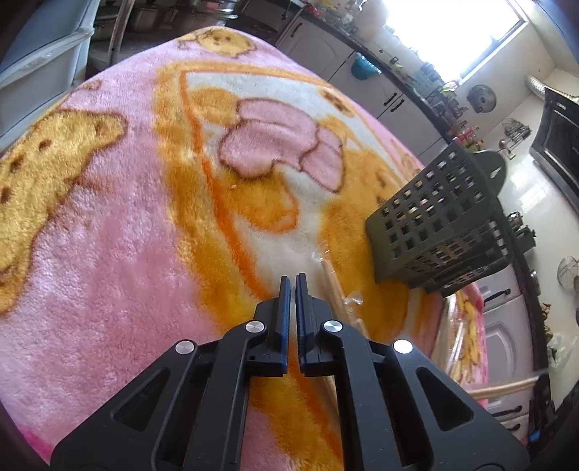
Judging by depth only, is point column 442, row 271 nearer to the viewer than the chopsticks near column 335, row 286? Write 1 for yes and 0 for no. 0
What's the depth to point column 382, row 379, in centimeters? It's about 6.1cm away.
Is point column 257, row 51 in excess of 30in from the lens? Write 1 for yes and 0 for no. 0
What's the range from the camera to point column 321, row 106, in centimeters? Maybe 32.2cm.
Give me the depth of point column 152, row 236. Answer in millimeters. Point column 152, row 236 sits about 99mm away.
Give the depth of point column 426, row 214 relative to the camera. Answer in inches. Around 6.0in.
